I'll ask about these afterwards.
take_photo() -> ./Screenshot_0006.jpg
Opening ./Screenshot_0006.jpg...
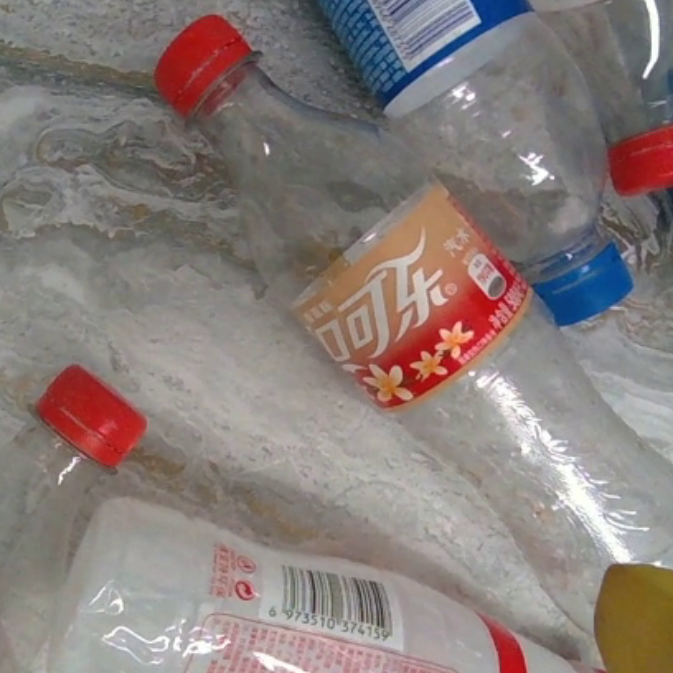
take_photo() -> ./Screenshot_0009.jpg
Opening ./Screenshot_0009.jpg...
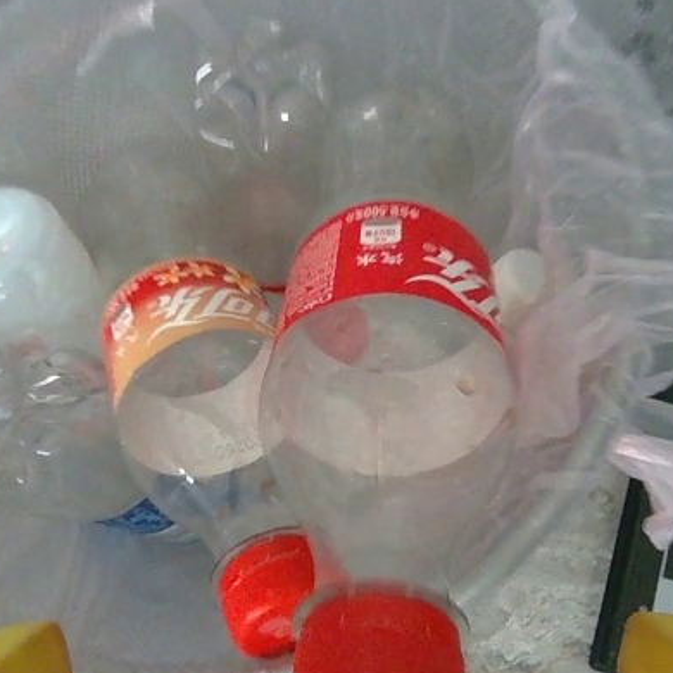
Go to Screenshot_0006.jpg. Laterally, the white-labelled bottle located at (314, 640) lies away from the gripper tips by 1cm right.
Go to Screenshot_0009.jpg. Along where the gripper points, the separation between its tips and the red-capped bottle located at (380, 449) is 6cm.
